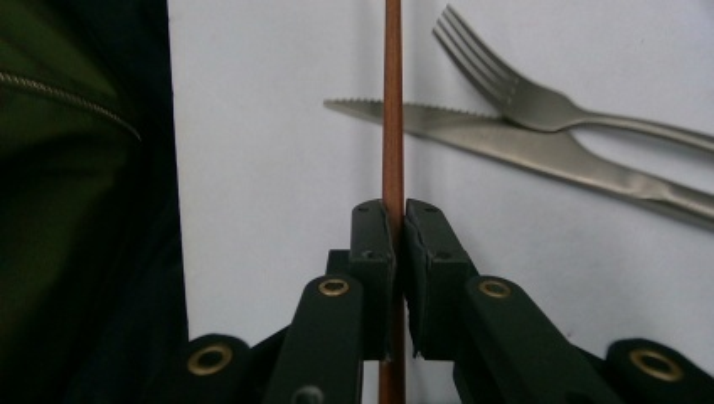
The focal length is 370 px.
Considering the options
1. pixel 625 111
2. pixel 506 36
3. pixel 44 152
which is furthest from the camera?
pixel 44 152

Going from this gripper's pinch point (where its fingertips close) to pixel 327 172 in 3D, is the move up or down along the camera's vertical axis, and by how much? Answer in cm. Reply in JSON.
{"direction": "up", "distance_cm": 1.8}

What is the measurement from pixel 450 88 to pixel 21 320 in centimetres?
22.2

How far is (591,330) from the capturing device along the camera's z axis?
11.1cm

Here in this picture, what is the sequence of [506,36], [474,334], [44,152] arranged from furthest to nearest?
[44,152], [506,36], [474,334]

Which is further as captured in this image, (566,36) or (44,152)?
(44,152)

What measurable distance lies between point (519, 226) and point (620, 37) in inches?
3.80

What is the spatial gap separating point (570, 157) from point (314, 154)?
96mm

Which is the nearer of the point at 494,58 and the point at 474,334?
the point at 474,334

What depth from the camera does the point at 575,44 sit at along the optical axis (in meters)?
0.152

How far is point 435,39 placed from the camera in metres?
0.163

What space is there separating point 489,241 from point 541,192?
0.027 m

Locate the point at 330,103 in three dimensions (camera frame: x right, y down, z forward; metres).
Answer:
(-0.011, -0.042, 0.156)

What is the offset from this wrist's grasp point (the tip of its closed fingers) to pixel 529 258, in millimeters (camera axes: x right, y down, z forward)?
(49, 12, 9)

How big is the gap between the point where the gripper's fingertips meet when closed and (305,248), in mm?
35

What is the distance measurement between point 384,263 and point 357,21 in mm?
141

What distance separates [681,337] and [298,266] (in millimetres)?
119

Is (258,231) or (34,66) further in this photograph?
(34,66)

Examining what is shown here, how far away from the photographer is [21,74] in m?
0.186

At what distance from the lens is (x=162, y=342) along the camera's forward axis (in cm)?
19.1

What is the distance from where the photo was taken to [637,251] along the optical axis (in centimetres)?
11.8

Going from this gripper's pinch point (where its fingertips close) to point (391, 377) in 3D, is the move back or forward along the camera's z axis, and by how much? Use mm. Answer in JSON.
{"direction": "back", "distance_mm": 31}

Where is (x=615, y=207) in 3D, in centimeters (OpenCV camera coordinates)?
(8.9, 0.2, 12.5)

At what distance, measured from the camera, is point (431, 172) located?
13.8cm

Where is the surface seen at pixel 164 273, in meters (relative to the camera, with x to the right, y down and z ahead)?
(-0.108, 0.040, 0.205)

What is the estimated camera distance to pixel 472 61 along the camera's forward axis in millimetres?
155

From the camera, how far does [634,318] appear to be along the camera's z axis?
11.0cm
